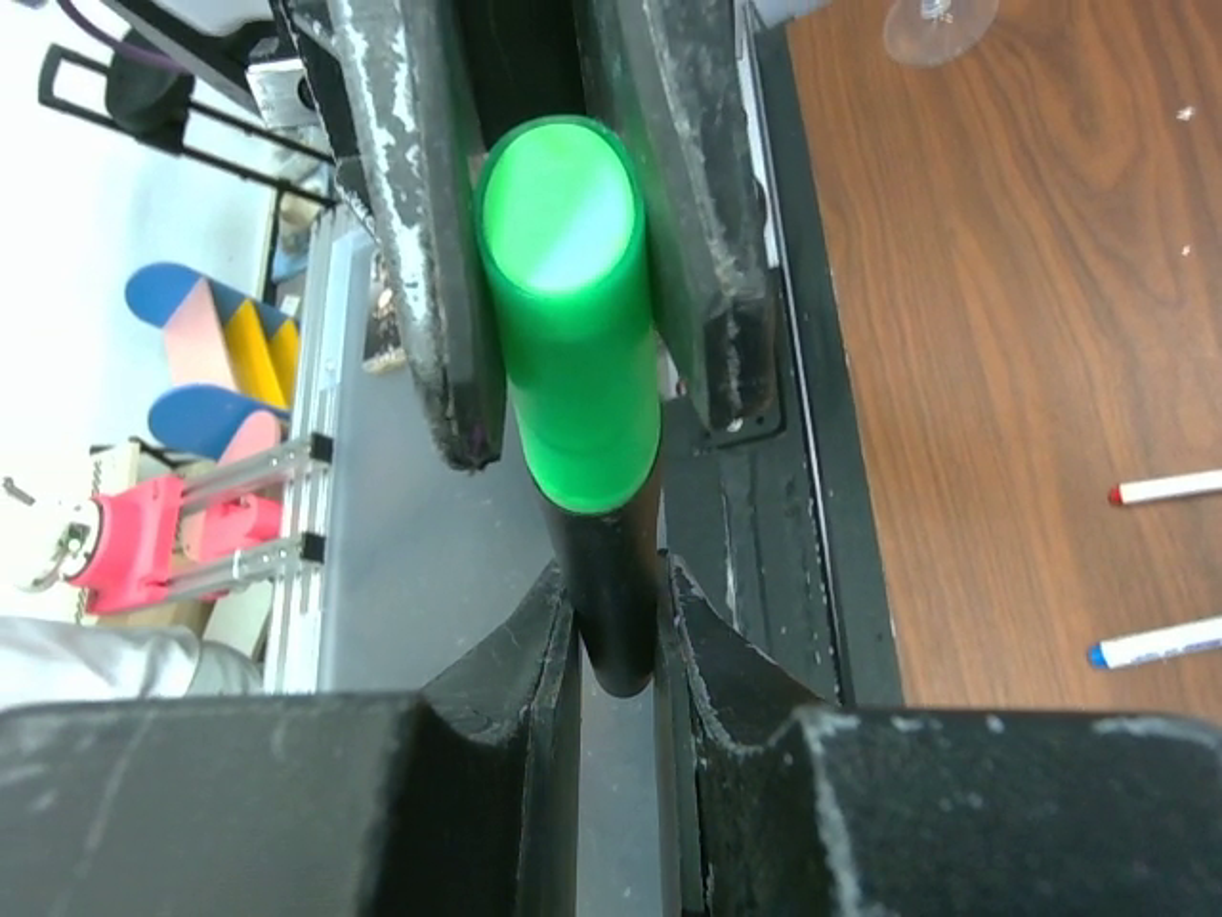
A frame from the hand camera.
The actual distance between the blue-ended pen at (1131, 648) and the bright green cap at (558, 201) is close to 42.2 centimetres.
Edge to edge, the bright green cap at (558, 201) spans 1.4 centimetres.
